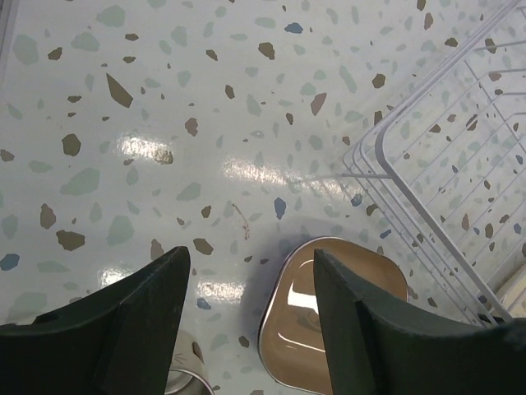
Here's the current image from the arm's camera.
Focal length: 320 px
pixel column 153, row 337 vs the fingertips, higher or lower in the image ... Lower.
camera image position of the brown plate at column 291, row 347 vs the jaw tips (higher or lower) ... Lower.
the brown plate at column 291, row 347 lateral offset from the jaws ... 32 mm right.
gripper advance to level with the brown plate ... 23 mm.
